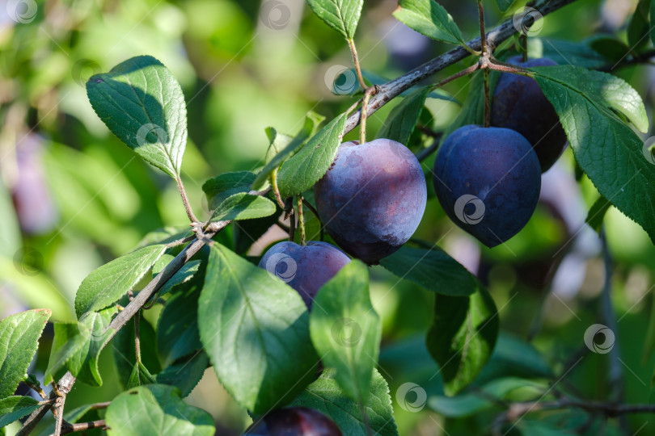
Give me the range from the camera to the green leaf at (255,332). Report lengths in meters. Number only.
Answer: 0.267
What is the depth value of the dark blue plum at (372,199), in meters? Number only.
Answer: 0.300
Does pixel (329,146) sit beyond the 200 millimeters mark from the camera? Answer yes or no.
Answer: yes
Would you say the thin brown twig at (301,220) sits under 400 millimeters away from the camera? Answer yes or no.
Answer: yes
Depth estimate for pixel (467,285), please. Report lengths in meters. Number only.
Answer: 0.359
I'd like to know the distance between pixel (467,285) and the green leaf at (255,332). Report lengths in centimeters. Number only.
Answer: 11.8
